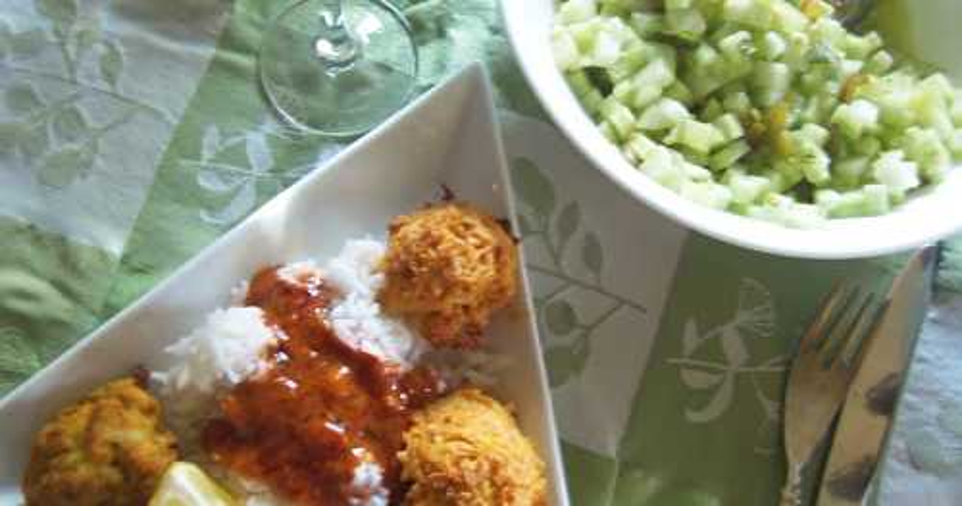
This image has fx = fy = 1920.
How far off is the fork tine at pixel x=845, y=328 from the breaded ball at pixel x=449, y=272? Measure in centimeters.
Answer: My estimate is 18.7 cm.
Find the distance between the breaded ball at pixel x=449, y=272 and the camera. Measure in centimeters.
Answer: Estimated at 80.7 cm.
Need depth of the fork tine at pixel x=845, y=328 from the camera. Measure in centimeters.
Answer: It's roughly 86.1 cm from the lens.
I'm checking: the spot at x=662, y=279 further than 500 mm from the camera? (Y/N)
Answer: Y.
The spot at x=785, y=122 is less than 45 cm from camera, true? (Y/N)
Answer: N.
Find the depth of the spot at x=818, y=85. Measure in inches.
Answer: It's about 34.6 in away.
